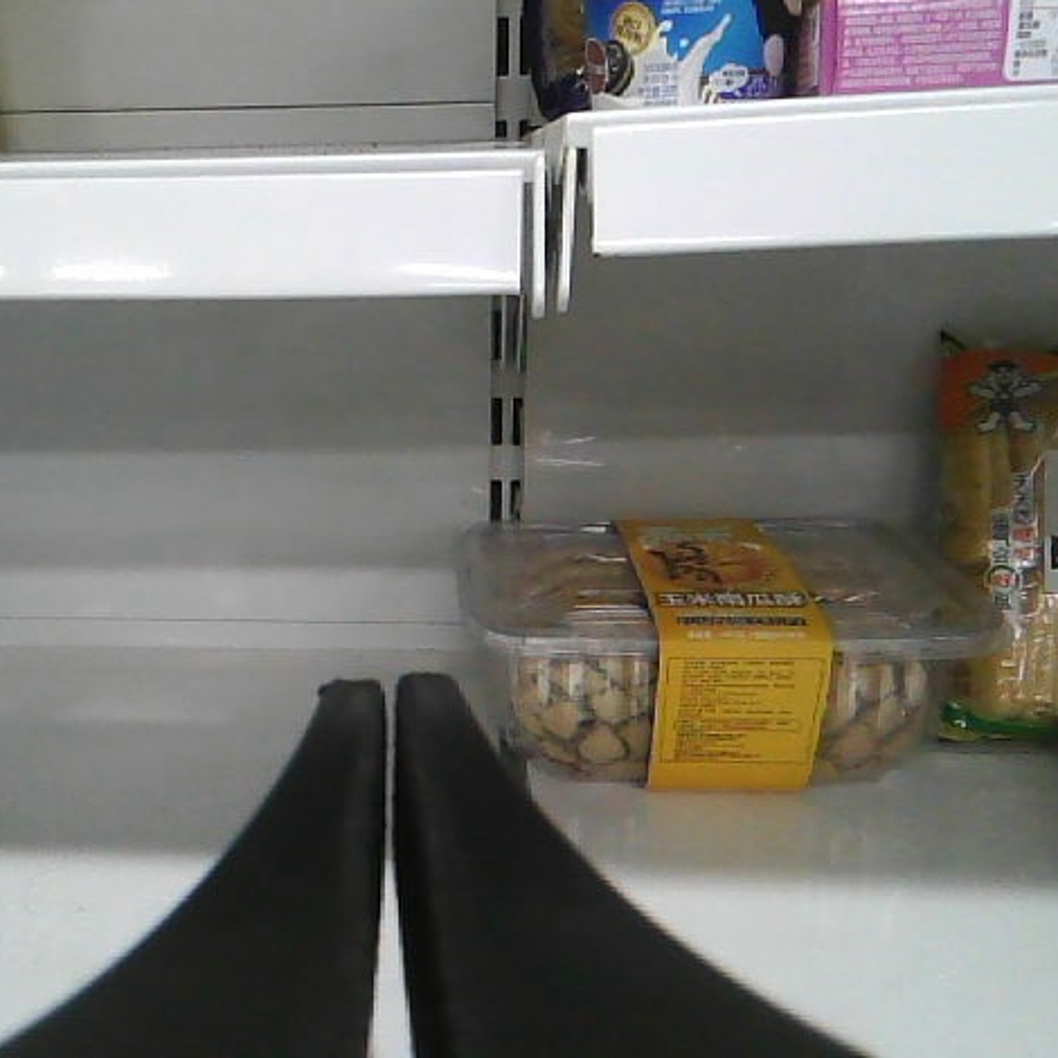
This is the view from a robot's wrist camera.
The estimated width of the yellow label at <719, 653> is 7 centimetres.
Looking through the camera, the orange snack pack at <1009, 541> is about 55 centimetres away.
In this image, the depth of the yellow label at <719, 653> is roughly 48 centimetres.
